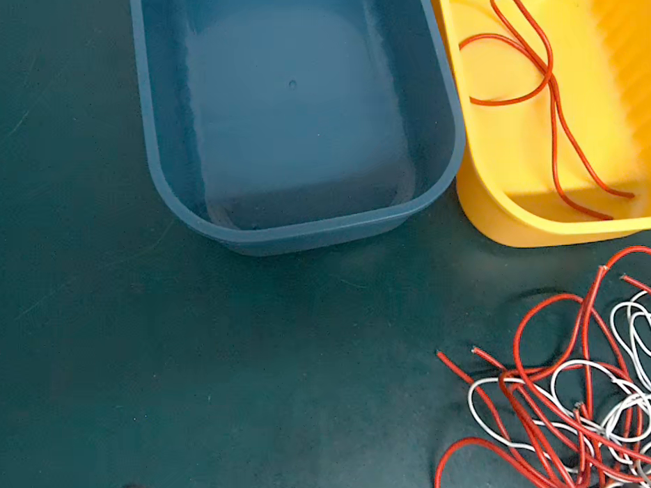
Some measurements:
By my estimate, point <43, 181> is 30.4 centimeters from the camera.
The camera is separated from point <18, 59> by 32.9 centimeters.
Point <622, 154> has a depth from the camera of 31.7 centimeters.
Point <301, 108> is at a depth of 32.0 centimeters.
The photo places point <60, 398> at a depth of 26.8 centimeters.
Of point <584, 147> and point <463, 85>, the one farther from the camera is point <584, 147>.
